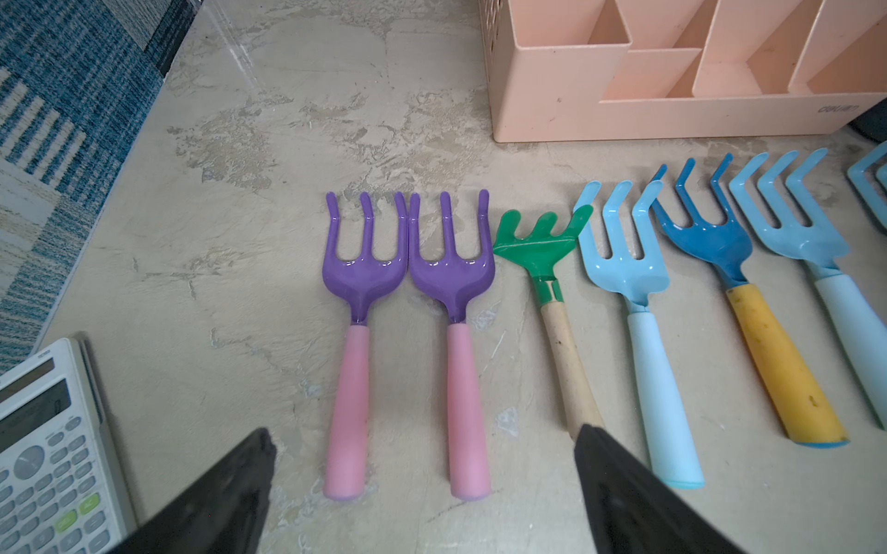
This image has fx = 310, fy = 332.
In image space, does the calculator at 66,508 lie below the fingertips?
yes
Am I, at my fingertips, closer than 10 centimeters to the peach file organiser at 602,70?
no
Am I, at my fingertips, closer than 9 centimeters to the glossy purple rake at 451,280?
no
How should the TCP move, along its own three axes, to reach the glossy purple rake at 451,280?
1.6 centimeters to the right / 3.4 centimeters down / 16.0 centimeters forward
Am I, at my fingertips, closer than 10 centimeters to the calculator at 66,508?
no
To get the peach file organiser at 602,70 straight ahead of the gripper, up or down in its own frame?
up
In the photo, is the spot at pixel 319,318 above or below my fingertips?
above
